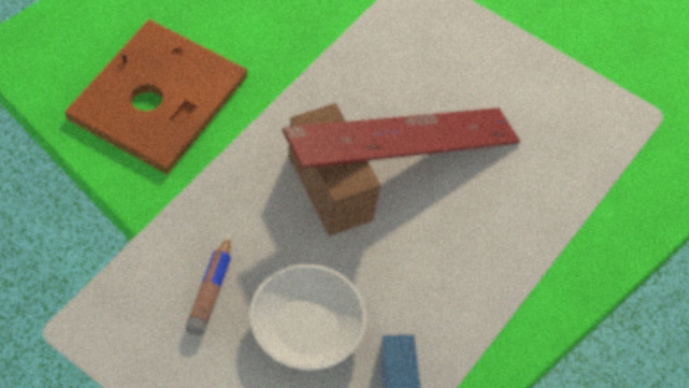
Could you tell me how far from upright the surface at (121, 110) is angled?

90°

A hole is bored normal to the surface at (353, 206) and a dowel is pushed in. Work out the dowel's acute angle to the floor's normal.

90°

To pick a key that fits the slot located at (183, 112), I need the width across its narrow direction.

15mm

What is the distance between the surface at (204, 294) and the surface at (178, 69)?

264mm

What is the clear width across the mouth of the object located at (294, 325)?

97mm

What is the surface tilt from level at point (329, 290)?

40°

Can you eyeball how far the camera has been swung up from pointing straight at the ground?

33°

